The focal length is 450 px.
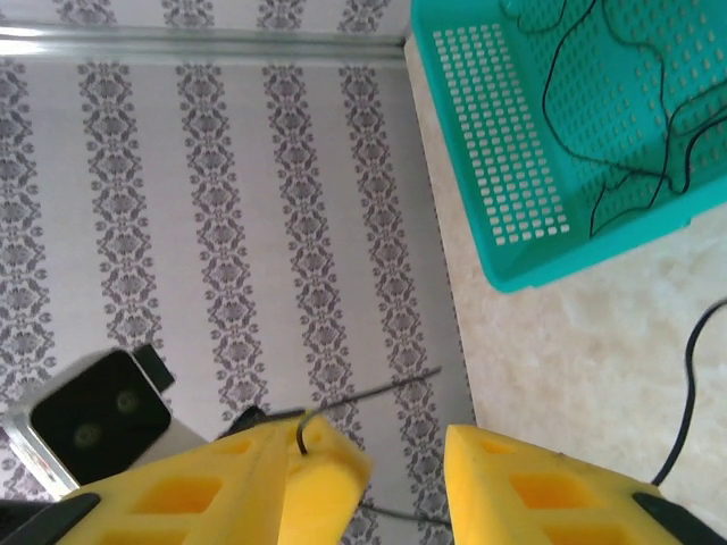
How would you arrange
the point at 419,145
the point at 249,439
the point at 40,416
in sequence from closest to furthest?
the point at 249,439
the point at 40,416
the point at 419,145

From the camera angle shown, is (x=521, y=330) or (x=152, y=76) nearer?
(x=521, y=330)

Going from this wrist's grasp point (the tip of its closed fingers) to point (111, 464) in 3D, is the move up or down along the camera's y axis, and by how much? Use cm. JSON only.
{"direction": "down", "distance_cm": 3.6}

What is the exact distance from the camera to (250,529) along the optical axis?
68 millimetres

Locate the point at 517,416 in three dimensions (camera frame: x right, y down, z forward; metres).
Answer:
(0.204, 0.185, 0.591)

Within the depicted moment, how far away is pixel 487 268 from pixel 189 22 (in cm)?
58.9

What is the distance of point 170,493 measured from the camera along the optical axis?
0.07 metres

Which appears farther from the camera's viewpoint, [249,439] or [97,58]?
[97,58]

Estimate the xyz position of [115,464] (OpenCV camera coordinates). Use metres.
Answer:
(-0.095, 0.072, 0.169)

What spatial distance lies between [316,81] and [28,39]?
41.5 cm

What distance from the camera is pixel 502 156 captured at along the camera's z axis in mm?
456

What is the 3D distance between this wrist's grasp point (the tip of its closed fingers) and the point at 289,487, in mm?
52

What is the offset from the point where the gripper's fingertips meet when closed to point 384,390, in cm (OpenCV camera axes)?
(3.2, 14.3, 61.5)

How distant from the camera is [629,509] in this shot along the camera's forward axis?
0.197ft

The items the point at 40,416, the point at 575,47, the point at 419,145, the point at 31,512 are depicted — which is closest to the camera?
the point at 40,416

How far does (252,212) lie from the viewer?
703mm

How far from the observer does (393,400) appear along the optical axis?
72.6 cm

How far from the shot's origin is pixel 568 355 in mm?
488

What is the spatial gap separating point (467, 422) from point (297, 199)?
0.47 m

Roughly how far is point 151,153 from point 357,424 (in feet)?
1.71

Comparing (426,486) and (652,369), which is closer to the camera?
(652,369)

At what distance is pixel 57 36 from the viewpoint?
2.070ft

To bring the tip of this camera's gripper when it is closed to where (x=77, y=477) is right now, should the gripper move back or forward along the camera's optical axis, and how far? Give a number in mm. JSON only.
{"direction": "forward", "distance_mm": 65}

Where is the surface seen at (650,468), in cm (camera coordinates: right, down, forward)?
(26.4, 17.6, 40.7)

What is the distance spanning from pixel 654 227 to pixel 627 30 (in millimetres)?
209

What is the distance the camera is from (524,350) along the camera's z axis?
0.56 meters

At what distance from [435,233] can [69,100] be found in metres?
0.60
